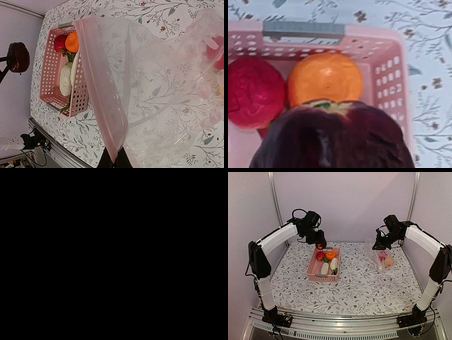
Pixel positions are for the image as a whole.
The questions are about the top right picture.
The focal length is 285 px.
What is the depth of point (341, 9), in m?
0.375
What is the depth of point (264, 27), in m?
0.259
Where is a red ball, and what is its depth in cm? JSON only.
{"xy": [251, 92], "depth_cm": 25.7}
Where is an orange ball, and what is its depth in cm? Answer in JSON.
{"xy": [326, 78], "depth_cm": 28.8}
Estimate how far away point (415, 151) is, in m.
0.353
